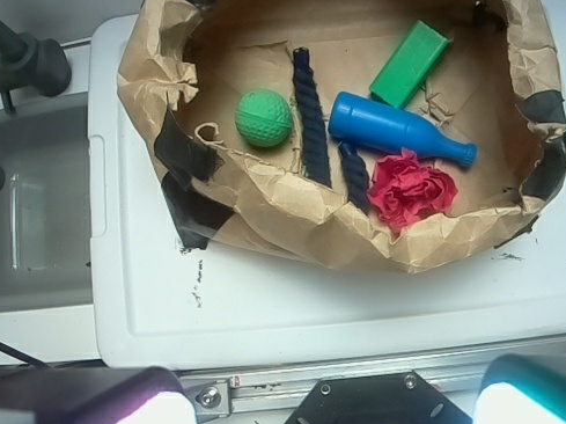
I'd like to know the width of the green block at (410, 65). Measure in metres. 0.031 metres
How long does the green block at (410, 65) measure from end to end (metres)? 0.065 metres
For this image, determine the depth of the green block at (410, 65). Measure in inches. 11.1 inches
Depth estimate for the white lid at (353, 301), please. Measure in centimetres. 28.8 centimetres
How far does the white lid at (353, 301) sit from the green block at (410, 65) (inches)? 7.2 inches
